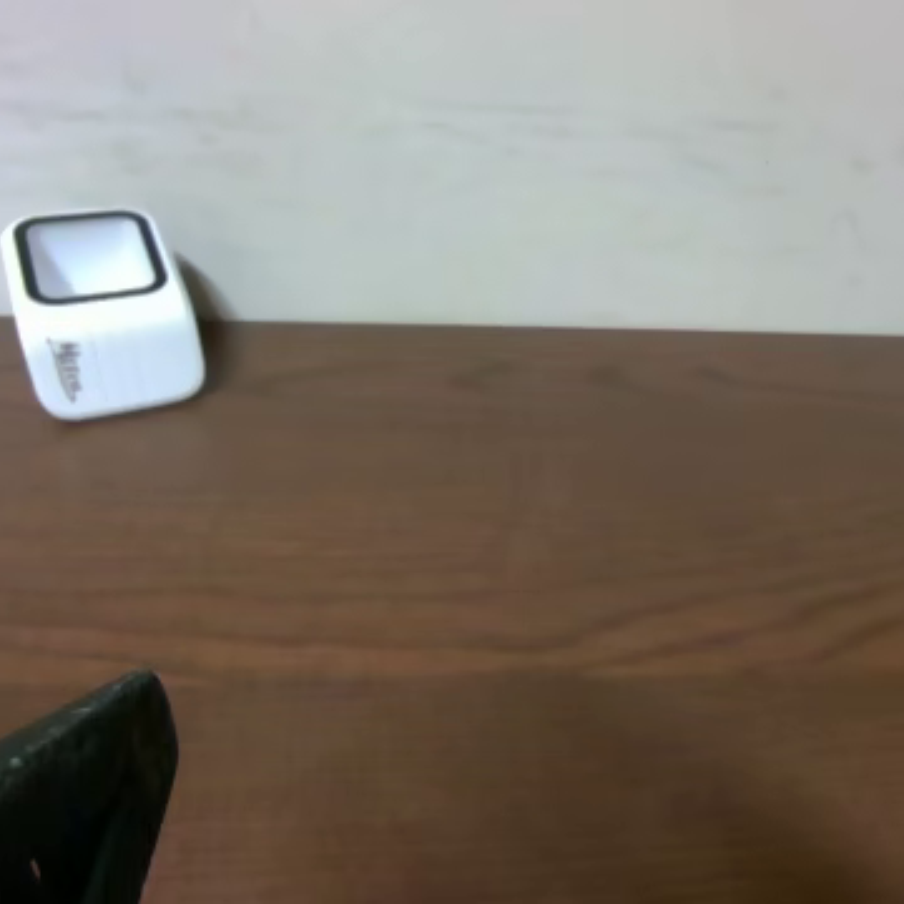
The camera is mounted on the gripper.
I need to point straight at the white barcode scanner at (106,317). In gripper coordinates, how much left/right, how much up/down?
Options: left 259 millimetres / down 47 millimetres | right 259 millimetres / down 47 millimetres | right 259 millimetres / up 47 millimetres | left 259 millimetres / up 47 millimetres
left 259 millimetres / down 47 millimetres
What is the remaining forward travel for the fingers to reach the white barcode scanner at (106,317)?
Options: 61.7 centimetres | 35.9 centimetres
35.9 centimetres
